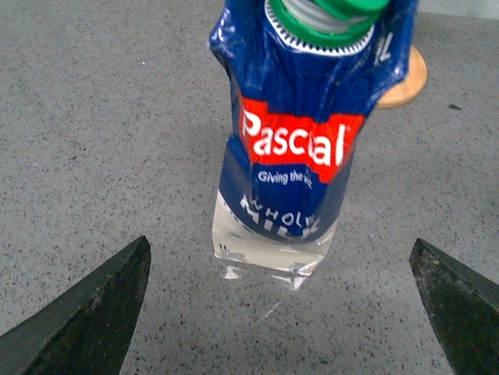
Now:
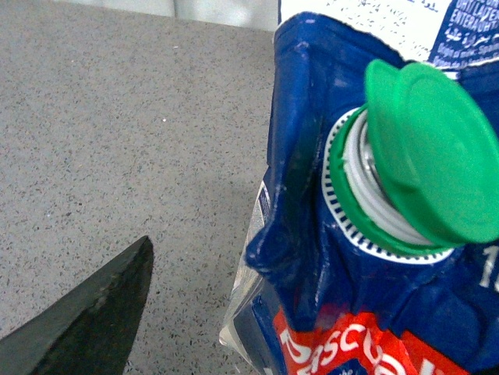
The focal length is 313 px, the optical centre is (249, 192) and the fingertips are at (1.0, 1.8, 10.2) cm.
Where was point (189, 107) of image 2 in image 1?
[180, 64]
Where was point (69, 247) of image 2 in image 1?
[77, 184]
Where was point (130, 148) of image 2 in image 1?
[127, 101]
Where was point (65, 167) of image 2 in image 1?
[69, 119]
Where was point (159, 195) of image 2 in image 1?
[156, 139]
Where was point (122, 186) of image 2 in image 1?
[121, 133]
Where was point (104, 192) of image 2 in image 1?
[106, 138]
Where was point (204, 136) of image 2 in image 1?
[196, 88]
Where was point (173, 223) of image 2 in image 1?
[170, 161]
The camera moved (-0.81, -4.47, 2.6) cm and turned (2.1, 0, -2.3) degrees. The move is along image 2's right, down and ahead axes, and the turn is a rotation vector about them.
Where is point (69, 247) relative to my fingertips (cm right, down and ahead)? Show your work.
In image 1: (77, 184)
Lens distortion: small
With the camera's turn undone = (77, 184) rotated by (-2.1, 0, 2.3) degrees = (77, 189)
Parallax in y = 189 - 247 = -58 px
Pixels from centre = 189 - 192 = -3 px
Depth = (focal length * move down - pixels from centre * move ahead) / parallax = (313 * (-4.47) - (-3) * 2.6) / (-58) = (-1399.11 - (-7.8)) / (-58) = -1391.31 / (-58) = 24.0 cm
Right of the camera = (x - centre x) * depth / focal length = (69 - 249) * 24.0 / 313 = -13.8 cm
Down from the camera = (y - centre y) * depth / focal length = (247 - 192) * 24.0 / 313 = 4.2 cm
From the fingertips = (right, down, depth) - fingertips = (-13.8, 4.2, 24.0) - (1.0, 1.8, 10.2) = (-14.8, 2.4, 13.8) cm
Between the fingers? no
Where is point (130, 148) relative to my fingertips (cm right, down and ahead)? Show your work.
In image 1: (127, 101)
Lens distortion: small
With the camera's turn undone = (127, 101) rotated by (-2.1, 0, 2.3) degrees = (132, 109)
Parallax in y = 109 - 148 = -39 px
Pixels from centre = 109 - 192 = -83 px
Depth = (focal length * move down - pixels from centre * move ahead) / parallax = (313 * (-4.47) - (-83) * 2.6) / (-39) = (-1399.11 - (-215.8)) / (-39) = -1183.31 / (-39) = 30.3 cm
Right of the camera = (x - centre x) * depth / focal length = (130 - 249) * 30.3 / 313 = -11.5 cm
Down from the camera = (y - centre y) * depth / focal length = (148 - 192) * 30.3 / 313 = -4.3 cm
From the fingertips = (right, down, depth) - fingertips = (-11.5, -4.3, 30.3) - (1.0, 1.8, 10.2) = (-12.5, -6.1, 20.1) cm
Between the fingers? no
